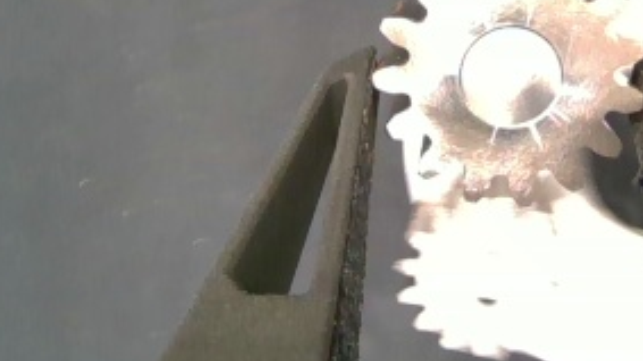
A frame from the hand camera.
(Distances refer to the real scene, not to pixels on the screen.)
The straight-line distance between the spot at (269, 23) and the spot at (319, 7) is 1.5 centimeters.
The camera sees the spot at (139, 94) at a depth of 21.7 centimeters.
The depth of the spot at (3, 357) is 25.1 centimeters.
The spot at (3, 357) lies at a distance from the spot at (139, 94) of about 9.6 centimeters.
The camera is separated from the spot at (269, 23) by 20.3 centimeters.
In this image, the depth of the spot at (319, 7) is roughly 19.9 centimeters.
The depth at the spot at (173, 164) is 22.1 centimeters.
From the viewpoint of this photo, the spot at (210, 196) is 22.1 centimeters away.
